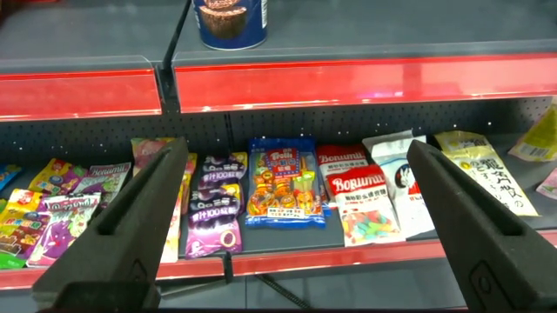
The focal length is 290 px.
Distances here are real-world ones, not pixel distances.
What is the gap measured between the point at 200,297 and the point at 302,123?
1.957 feet

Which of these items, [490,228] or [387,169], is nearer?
[490,228]

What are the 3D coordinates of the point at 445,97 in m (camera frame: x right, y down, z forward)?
(0.161, -0.061, 0.269)

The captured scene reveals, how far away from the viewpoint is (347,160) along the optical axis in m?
0.68

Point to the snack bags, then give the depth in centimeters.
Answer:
(282, 182), 62.0 centimeters

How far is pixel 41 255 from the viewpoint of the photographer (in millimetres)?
557

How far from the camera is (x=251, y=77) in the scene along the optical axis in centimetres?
25.2

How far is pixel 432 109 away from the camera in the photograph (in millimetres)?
693

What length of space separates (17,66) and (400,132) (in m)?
0.73

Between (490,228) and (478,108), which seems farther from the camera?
(478,108)

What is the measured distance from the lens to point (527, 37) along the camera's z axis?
0.27 meters

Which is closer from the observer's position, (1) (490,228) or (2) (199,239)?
(1) (490,228)

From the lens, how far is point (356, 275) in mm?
904

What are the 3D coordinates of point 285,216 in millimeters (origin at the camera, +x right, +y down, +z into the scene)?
(22, 108, 571)

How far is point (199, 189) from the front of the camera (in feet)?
2.10

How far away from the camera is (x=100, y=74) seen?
24.9cm

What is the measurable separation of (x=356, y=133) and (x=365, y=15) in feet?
1.44

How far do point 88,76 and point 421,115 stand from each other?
0.69 metres
